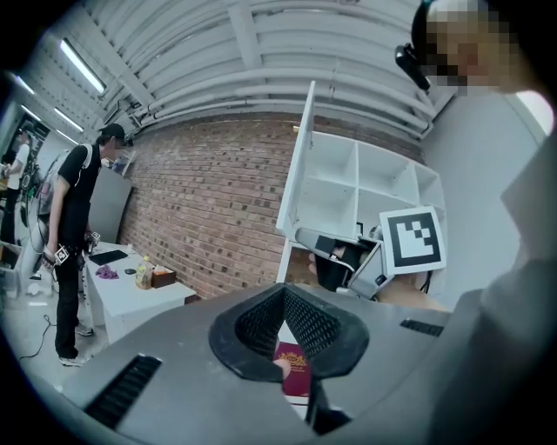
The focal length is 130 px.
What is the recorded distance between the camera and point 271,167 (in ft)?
3.27

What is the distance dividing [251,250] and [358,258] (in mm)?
799

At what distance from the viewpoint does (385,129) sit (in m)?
1.01

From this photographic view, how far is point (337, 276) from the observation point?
0.541 ft

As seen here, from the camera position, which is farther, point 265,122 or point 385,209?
point 265,122

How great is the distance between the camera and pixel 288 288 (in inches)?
3.82

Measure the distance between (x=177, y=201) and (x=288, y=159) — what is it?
3.493ft

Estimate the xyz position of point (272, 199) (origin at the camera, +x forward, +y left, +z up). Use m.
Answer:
(0.934, 0.056, 0.151)

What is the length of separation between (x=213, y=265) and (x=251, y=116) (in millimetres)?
1499

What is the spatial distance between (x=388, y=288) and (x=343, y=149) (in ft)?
2.76

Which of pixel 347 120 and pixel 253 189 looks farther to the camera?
pixel 347 120

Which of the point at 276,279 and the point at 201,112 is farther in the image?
the point at 201,112

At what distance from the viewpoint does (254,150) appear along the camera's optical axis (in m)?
1.05

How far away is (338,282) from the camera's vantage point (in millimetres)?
162

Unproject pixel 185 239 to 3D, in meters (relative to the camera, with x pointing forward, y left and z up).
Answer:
(0.932, 0.774, -0.156)

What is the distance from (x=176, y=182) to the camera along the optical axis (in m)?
1.07

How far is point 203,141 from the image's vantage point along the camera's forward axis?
1157 millimetres
